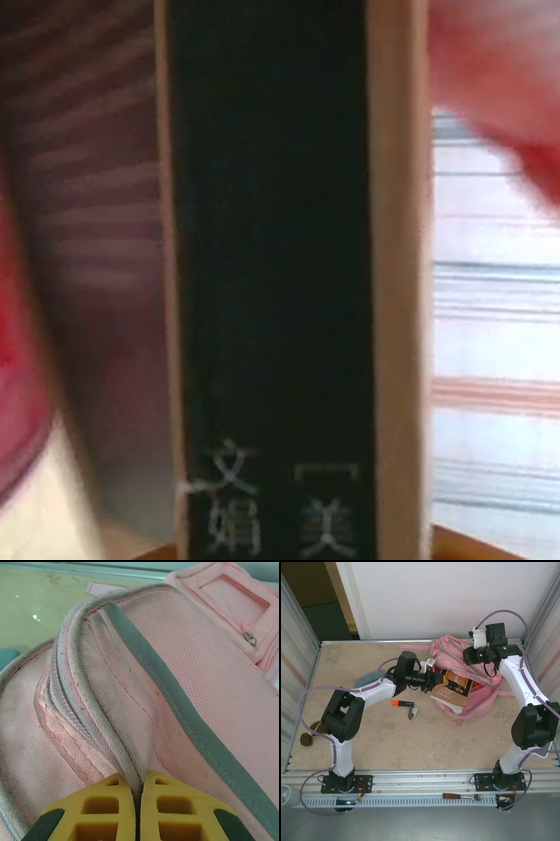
What distance separates point (238, 488) from the book @ (268, 231)?
1.5cm.
How much distance separates the camera from the book @ (268, 231)?
4.9cm.
Camera distance of point (394, 216)?
4.8cm.
Point (365, 328) closer than 2cm to the lens? Reply YES or NO.
NO.
what depth is point (324, 415) at
5.0cm.
Compare the depth of point (437, 464) and point (207, 233); which is closer to the camera?
Point (207, 233).
